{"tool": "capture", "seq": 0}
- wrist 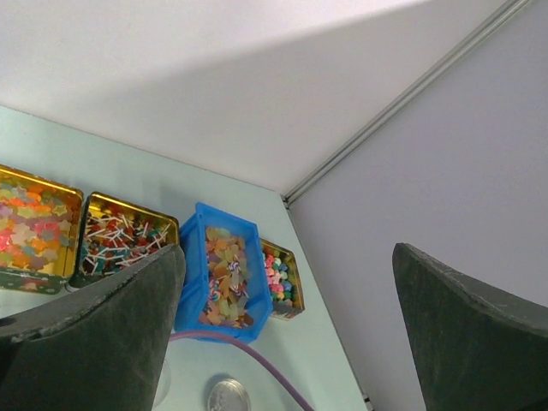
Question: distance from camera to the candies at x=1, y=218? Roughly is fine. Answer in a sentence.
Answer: That's 560 mm.

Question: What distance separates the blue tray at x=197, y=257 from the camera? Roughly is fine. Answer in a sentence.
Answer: Its depth is about 663 mm.

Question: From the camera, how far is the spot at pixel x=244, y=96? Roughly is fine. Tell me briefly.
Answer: Looks like 857 mm.

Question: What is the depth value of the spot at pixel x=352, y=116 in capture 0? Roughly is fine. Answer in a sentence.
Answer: It's about 1038 mm away.

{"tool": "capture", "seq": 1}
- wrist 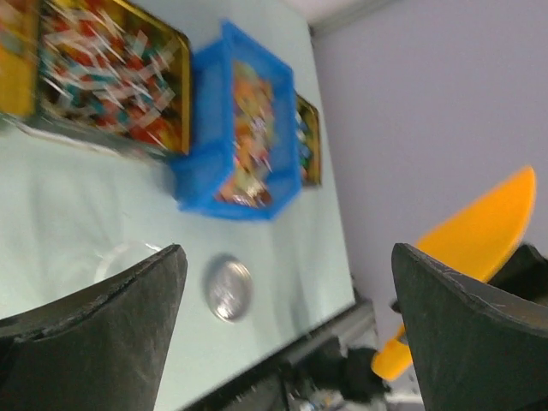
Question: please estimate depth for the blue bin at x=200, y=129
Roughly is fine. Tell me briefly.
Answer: Roughly 476 mm.

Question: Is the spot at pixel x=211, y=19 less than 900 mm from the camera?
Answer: Yes.

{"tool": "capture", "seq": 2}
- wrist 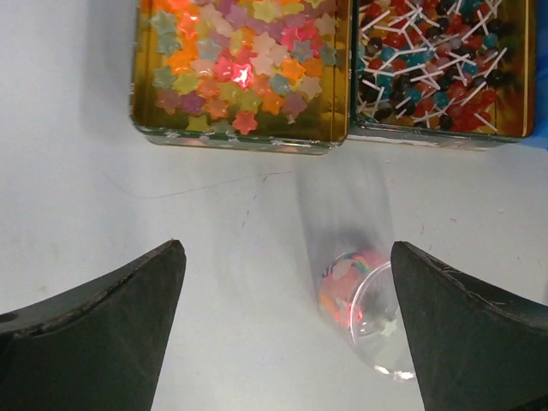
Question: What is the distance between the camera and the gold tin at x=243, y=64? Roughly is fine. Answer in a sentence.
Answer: It's 331 mm away.

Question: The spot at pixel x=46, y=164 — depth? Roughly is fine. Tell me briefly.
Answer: Roughly 315 mm from the viewpoint.

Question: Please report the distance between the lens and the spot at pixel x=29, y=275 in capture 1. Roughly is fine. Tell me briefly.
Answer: Somewhere near 351 mm.

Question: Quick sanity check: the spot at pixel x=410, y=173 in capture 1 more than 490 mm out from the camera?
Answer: Yes.

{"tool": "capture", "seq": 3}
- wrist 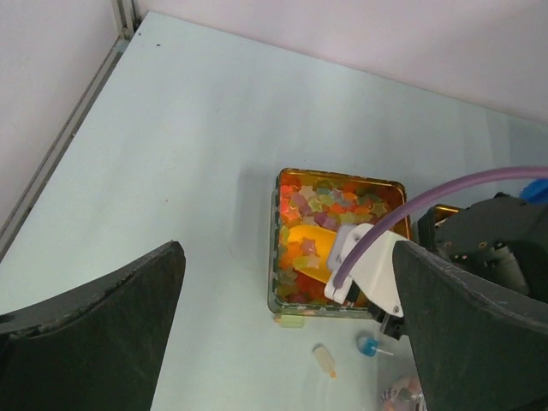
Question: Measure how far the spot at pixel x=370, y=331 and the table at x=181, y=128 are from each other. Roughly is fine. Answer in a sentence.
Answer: I get 370 mm.

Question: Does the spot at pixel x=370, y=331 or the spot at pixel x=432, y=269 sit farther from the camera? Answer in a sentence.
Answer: The spot at pixel x=370, y=331 is the more distant one.

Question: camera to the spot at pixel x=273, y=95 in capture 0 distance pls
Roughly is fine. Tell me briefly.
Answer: 882 mm from the camera.

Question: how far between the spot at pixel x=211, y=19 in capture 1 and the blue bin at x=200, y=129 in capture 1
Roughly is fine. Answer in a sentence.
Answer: The distance is about 264 mm.

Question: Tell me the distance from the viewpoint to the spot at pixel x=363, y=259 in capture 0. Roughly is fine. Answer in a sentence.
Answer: It's about 1051 mm away.

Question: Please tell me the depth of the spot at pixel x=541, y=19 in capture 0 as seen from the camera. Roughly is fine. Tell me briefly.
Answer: 835 mm from the camera.

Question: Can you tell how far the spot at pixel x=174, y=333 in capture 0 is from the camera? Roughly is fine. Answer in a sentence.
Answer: It's 637 mm away.

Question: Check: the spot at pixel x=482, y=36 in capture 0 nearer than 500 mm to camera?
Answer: No.

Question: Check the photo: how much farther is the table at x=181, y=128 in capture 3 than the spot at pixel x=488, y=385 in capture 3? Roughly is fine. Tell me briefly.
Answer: By about 454 mm.

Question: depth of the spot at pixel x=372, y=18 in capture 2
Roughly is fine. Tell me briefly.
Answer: Looks like 343 mm.

